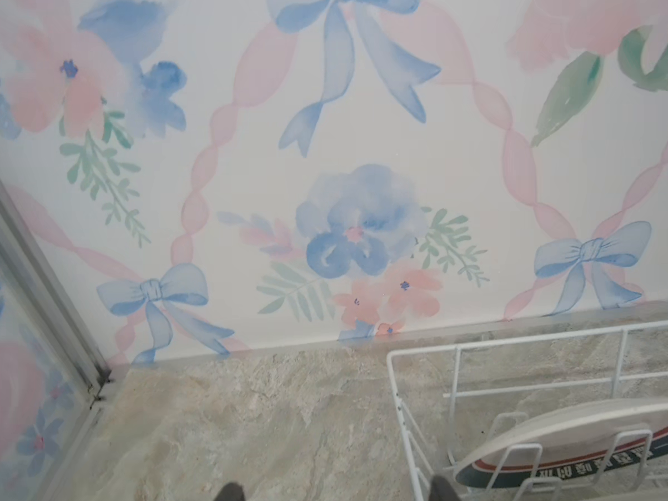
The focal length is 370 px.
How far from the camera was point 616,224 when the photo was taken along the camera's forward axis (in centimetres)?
47.3

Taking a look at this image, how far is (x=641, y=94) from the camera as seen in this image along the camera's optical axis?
40.9 cm

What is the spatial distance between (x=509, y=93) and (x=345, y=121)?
17.0 centimetres

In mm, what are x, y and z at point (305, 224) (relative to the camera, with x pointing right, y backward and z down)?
(-35, -452, -27)

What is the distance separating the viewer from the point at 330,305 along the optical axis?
0.50 m

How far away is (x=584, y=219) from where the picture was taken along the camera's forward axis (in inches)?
18.36

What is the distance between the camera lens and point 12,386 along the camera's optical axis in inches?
16.15

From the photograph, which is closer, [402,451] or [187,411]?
[402,451]

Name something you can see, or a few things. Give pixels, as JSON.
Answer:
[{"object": "rearmost plate", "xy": [613, 429]}]

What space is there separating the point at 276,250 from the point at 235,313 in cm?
10.8

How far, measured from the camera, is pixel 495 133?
1.373ft

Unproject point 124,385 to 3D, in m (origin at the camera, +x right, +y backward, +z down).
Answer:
(-0.277, -0.474, 0.168)

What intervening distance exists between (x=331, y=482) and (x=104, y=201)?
376 millimetres

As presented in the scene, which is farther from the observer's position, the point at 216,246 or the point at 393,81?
the point at 216,246

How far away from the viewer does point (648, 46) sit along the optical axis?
0.39 metres

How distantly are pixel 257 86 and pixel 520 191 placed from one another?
0.31m

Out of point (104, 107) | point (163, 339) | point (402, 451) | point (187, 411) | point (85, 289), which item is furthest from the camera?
point (163, 339)

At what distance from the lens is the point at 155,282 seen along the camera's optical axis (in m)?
0.47
